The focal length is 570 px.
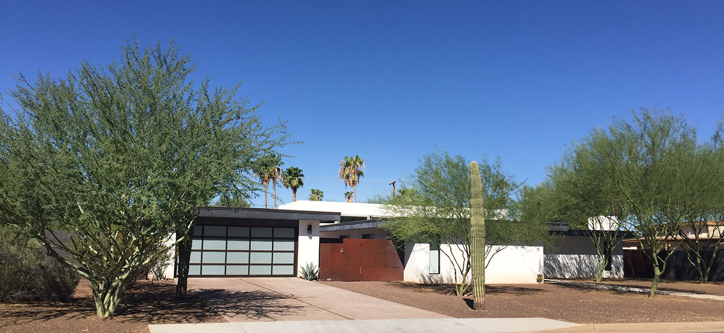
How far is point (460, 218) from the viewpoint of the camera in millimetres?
20453

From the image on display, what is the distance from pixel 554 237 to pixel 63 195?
23343 mm

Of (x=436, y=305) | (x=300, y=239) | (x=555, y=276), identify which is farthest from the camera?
(x=555, y=276)

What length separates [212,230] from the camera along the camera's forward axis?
2634 cm

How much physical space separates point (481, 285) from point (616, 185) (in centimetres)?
870

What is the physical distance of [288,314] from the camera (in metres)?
14.3

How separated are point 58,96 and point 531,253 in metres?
23.5

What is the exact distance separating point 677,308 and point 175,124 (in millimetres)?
16159

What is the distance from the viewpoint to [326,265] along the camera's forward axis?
2691 cm

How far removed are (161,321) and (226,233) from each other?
14.3m

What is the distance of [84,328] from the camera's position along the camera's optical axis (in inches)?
449

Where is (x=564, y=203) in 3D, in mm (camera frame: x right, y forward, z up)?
(9961, 28172, -1811)

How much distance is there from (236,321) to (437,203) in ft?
32.5

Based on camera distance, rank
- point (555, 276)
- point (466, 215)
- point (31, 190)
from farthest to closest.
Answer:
point (555, 276) > point (466, 215) > point (31, 190)

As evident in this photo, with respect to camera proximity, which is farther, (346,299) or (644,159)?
(644,159)

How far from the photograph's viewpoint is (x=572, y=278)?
33875mm

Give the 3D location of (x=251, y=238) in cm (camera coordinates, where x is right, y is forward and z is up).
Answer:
(-523, 2703, -339)

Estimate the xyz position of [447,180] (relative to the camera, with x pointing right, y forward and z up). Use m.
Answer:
(3.08, 20.64, -0.50)

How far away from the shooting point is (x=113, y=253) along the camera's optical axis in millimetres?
13102

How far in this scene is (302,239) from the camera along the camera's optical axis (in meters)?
27.6

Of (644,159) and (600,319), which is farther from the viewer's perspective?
(644,159)

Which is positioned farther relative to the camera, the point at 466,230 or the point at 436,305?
the point at 466,230

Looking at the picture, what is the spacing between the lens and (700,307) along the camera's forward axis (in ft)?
61.4
